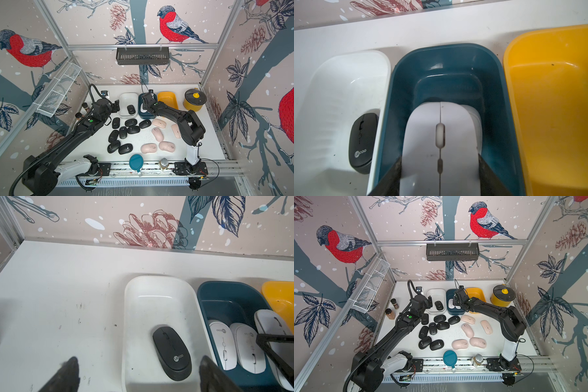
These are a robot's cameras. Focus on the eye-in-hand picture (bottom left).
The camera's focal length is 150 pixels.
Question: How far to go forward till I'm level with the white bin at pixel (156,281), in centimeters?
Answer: about 26.5 centimeters

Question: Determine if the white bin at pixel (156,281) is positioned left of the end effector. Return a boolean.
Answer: false

